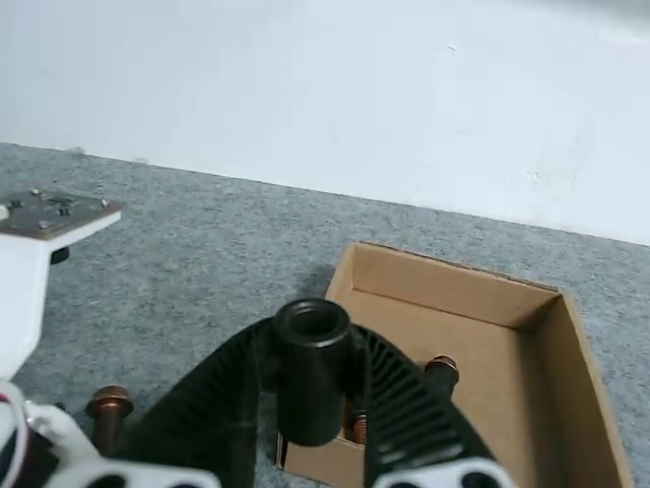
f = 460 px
Euclidean the black sleeve at pixel (310,381)–the white wall at pixel (325,81) (millimetres): 345
depth of the white wall at pixel (325,81) (millimetres): 410
far object the black sleeve at pixel (310,381) vs the cardboard box at pixel (457,290): cardboard box
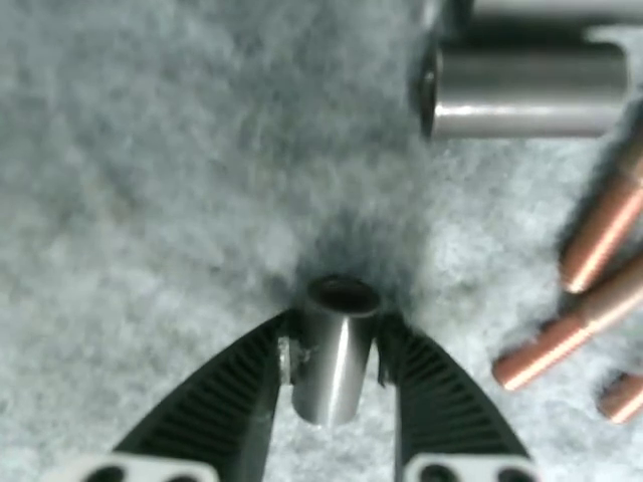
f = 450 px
Euclidean the spare sleeve at pixel (527,89)–the spot at (165,323) (millimetres): 96
depth of the spot at (327,229) (millimetres): 103
far object the spare sleeve at pixel (527,89) vs the spot at (93,254): spot at (93,254)
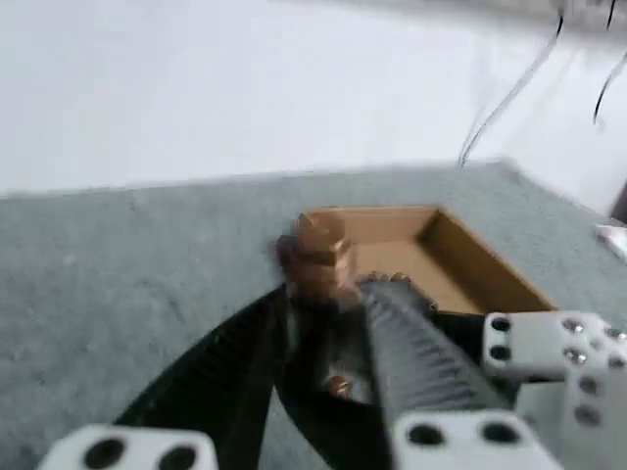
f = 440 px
Euclidean the spot at (369,143)–the spot at (206,167) (millimetres): 228
depth of the spot at (206,167) (millimetres): 487
far object the spot at (275,77) vs the spot at (369,143): spot at (369,143)
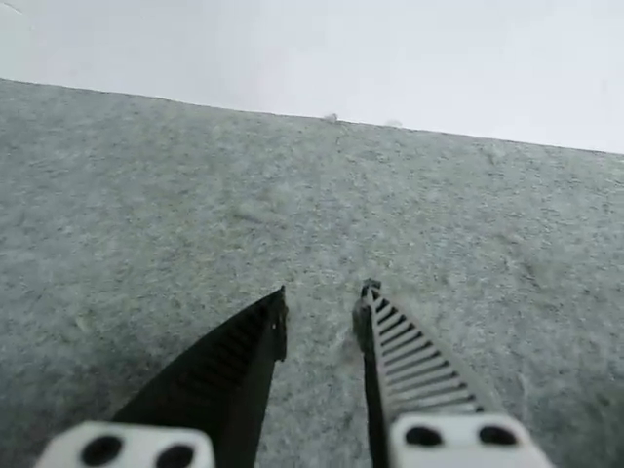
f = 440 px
Euclidean the spot at (7,33)–the white wall at pixel (390,58) (millimetres): 370
depth of the white wall at pixel (390,58) (millimetres): 401
far object the spot at (7,33) vs the spot at (306,355): spot at (7,33)
